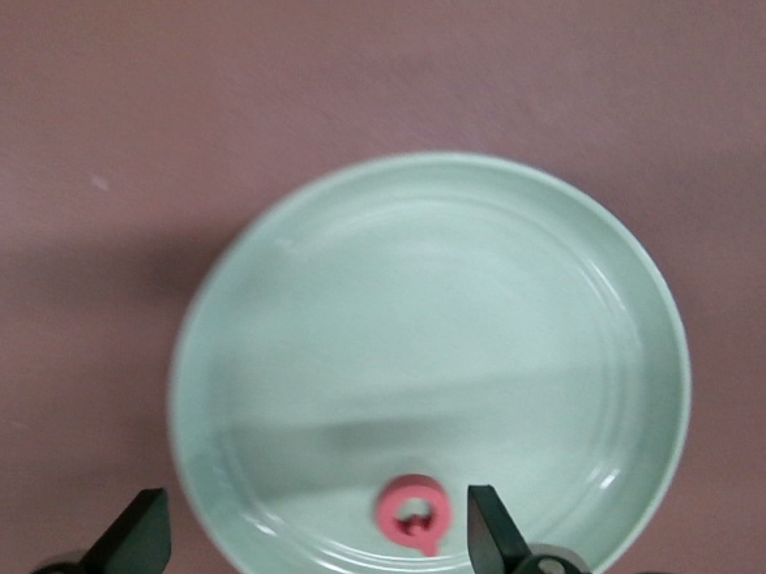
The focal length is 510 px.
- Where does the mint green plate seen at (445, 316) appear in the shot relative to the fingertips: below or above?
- above
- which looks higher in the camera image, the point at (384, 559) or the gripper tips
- the gripper tips
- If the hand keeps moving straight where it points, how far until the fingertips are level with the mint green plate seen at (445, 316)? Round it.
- 0.05 metres
